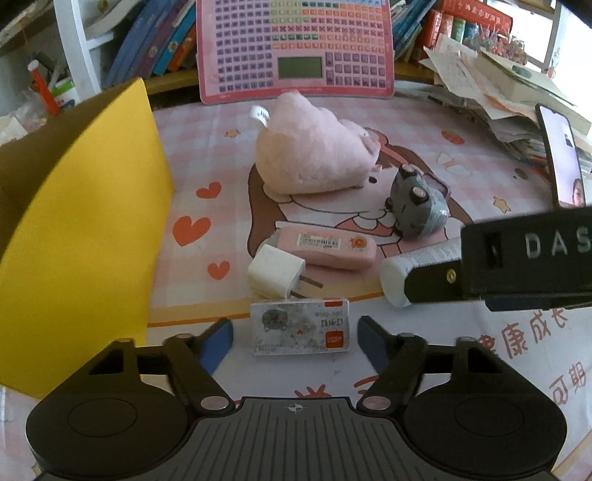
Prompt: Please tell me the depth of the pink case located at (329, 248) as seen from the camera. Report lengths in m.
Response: It's 0.183 metres away.

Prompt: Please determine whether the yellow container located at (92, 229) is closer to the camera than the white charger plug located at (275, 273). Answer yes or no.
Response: yes

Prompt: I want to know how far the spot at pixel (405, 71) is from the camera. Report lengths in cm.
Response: Its depth is about 39.7 centimetres.

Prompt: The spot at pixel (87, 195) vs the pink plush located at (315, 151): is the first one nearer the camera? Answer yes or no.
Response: yes

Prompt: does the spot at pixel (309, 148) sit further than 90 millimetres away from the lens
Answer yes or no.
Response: yes

